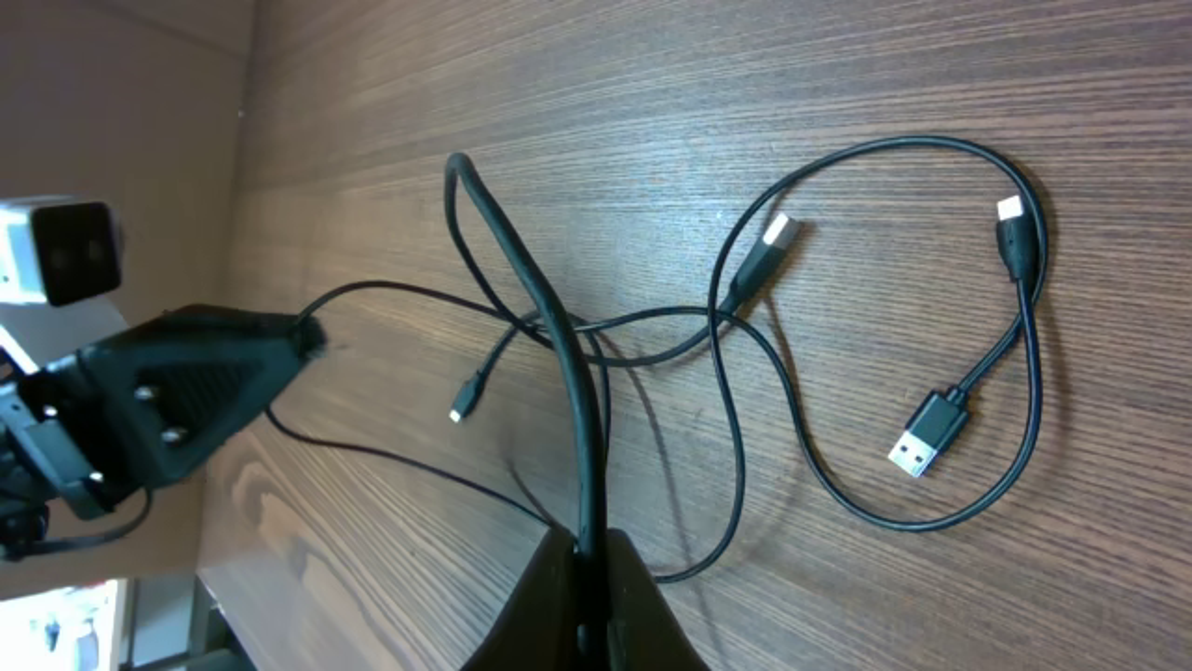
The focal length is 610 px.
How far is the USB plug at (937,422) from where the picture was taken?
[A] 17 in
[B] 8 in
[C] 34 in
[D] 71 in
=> B
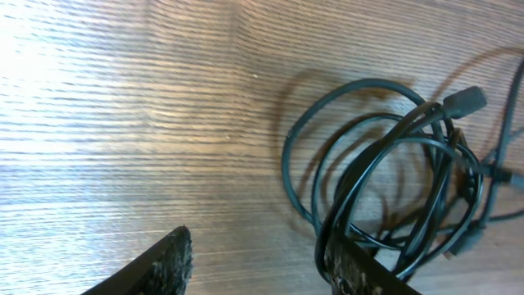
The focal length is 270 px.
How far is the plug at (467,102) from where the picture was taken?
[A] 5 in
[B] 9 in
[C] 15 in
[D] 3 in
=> A
